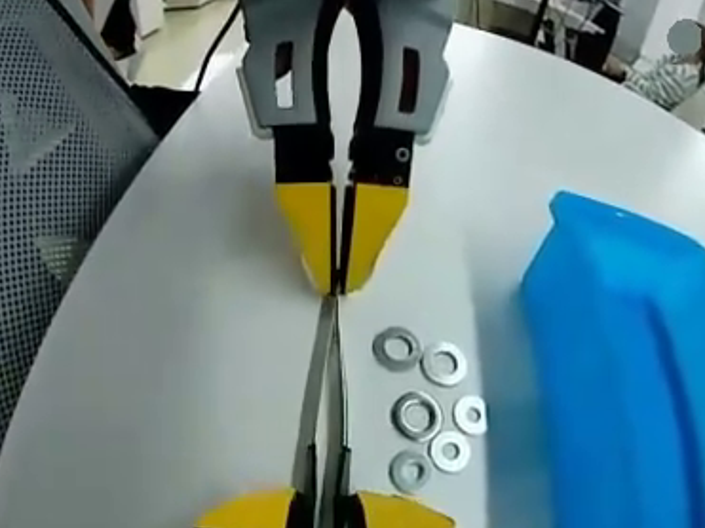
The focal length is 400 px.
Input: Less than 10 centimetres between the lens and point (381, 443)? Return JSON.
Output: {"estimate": false}
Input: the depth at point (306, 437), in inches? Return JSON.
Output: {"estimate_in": 5}
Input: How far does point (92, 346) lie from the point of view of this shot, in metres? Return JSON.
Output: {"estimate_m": 0.14}
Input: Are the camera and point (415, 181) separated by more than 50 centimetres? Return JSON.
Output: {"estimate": false}
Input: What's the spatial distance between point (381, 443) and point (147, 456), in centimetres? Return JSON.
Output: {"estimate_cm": 8}
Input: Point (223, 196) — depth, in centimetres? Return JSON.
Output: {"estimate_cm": 21}
